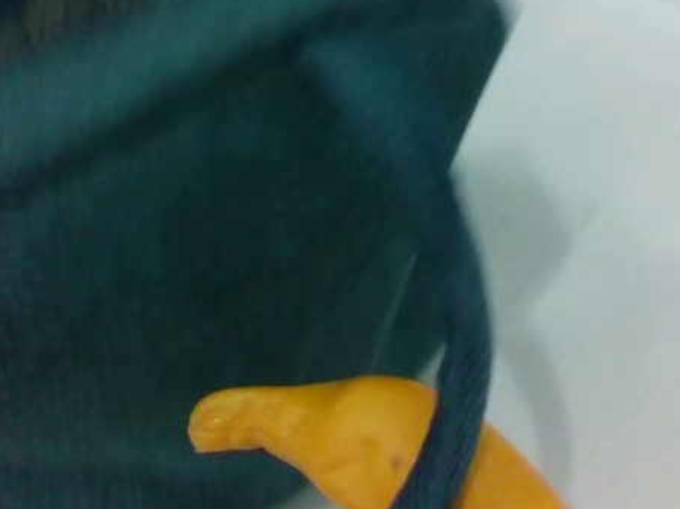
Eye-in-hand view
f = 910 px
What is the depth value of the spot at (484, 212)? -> ~43.0 cm
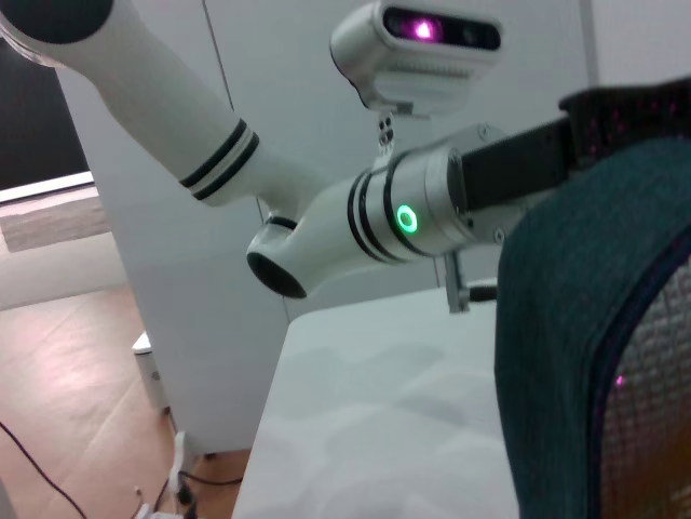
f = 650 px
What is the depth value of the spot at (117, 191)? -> ~156.9 cm
